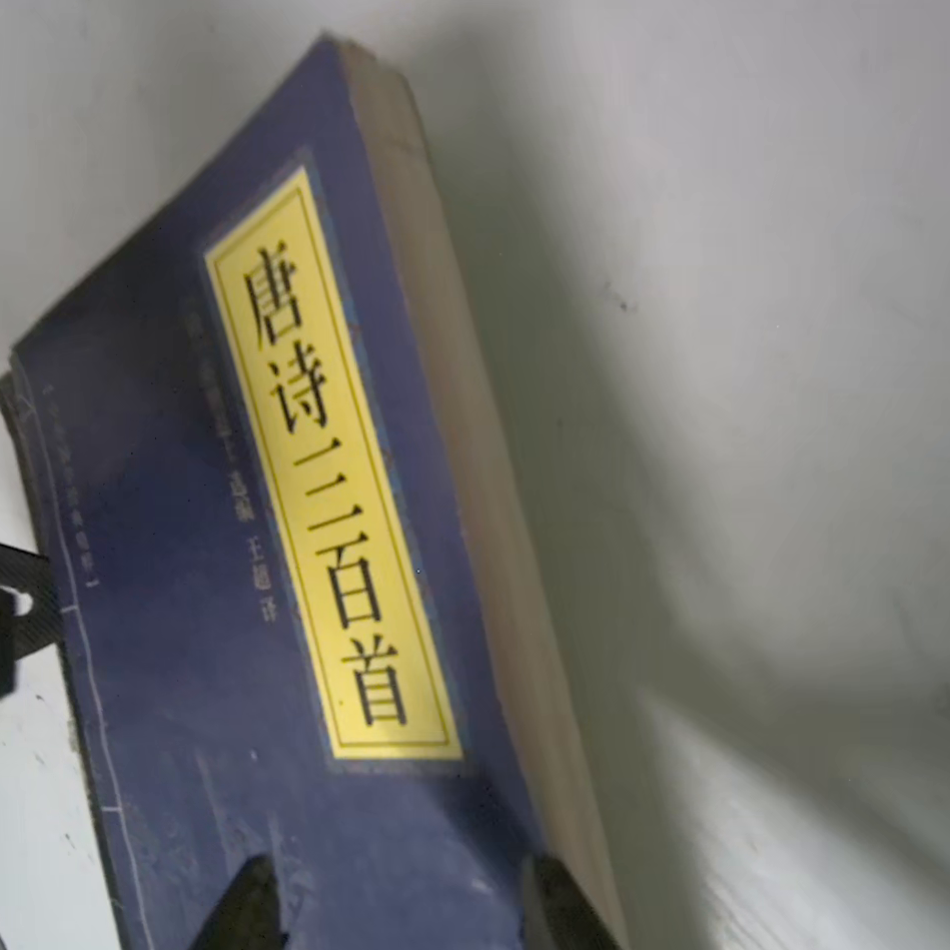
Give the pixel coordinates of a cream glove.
Not in frame
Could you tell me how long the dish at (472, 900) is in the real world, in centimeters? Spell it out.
No dish visible
